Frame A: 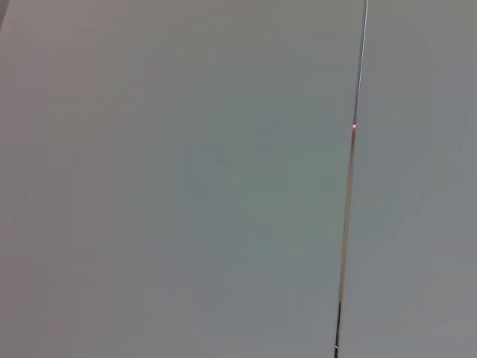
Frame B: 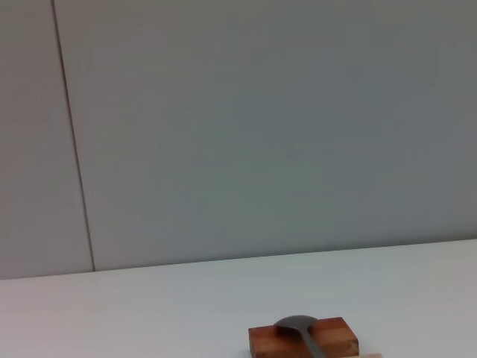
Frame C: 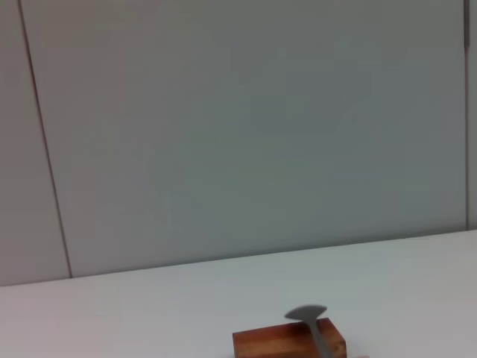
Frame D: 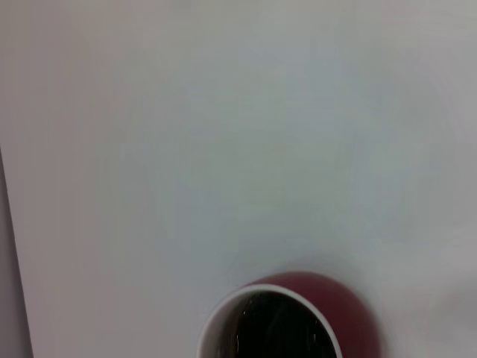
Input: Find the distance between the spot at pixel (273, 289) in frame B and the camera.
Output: Roughly 386 mm from the viewpoint.
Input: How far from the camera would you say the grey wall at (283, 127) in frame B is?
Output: Its depth is about 443 mm.
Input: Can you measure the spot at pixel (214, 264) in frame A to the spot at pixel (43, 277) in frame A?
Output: Best guess: 152 mm.
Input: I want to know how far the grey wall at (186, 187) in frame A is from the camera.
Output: Close to 411 mm.
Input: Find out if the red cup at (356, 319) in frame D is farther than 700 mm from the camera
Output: No
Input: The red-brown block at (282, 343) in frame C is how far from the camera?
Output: 257 mm.
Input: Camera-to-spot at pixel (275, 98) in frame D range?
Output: Roughly 343 mm from the viewpoint.
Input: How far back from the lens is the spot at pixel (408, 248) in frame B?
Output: The depth is 455 mm.
